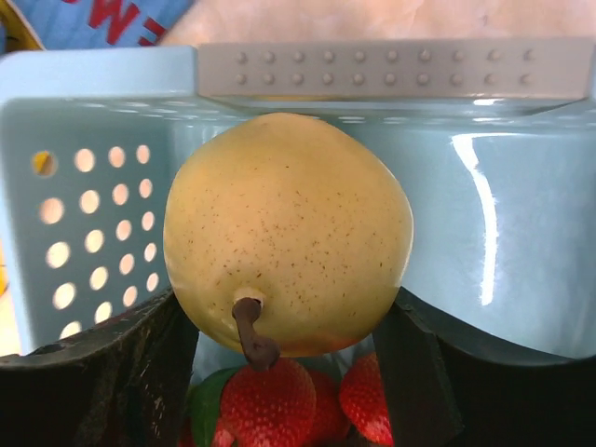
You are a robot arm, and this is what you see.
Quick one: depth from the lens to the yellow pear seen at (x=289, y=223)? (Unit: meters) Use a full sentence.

Seen from the camera, the yellow pear seen at (x=289, y=223) lies at a depth of 0.087 m.

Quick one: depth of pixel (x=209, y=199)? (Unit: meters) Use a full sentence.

Seen from the camera, pixel (x=209, y=199) lies at a depth of 0.089 m.

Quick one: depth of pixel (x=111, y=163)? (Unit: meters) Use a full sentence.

Seen from the camera, pixel (x=111, y=163) lies at a depth of 0.138 m.

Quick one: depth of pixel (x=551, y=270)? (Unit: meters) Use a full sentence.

Seen from the camera, pixel (x=551, y=270) lies at a depth of 0.155 m.

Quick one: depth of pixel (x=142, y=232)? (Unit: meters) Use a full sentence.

Seen from the camera, pixel (x=142, y=232) lies at a depth of 0.159 m.

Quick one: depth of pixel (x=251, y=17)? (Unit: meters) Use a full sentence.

Seen from the camera, pixel (x=251, y=17) lies at a depth of 0.154 m.

